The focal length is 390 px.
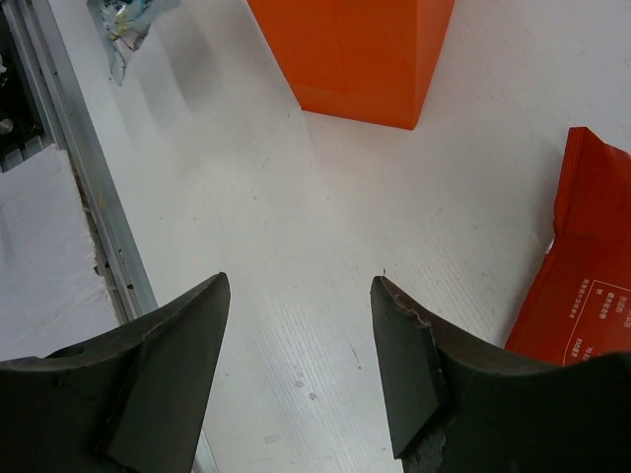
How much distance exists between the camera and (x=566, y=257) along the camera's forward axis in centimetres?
26.5

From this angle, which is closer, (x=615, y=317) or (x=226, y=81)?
(x=615, y=317)

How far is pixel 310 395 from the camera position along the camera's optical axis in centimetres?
33.3

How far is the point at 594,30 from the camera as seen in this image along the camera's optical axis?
0.337m

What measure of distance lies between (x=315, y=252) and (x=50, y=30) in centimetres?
44.5

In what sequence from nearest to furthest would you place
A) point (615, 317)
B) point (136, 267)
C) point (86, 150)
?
point (615, 317) → point (136, 267) → point (86, 150)

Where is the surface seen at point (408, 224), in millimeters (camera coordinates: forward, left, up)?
(342, -82, 16)

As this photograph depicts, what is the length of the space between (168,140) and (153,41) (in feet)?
0.414

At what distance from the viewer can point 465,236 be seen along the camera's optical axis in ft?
1.084

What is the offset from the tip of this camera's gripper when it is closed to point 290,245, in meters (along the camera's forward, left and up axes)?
(0.211, 0.017, 0.013)

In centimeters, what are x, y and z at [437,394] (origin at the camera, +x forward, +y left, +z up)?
(7.1, -2.3, -2.8)

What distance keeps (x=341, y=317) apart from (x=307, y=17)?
23.2 centimetres

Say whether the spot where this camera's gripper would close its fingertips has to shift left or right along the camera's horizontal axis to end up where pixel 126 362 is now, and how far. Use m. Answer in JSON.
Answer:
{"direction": "left", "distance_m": 0.029}

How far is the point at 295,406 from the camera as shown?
13.16 inches

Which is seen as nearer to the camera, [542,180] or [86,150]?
[542,180]

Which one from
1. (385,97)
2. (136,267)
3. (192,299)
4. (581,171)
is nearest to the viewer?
(192,299)

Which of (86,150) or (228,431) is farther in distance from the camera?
(86,150)

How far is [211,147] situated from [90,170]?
0.153m

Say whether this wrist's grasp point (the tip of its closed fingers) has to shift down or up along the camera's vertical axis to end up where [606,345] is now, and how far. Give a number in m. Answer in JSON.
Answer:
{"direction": "down", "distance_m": 0.046}

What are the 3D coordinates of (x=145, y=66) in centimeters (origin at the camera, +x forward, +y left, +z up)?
(43.1, 19.2, 19.8)

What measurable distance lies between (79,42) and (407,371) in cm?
54.7

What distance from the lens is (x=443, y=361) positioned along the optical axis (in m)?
0.072

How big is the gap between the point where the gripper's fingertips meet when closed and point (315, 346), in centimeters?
20.5

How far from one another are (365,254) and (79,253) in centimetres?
30.0

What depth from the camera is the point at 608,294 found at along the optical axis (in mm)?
236

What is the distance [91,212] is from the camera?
1.380ft

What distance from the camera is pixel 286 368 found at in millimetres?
341
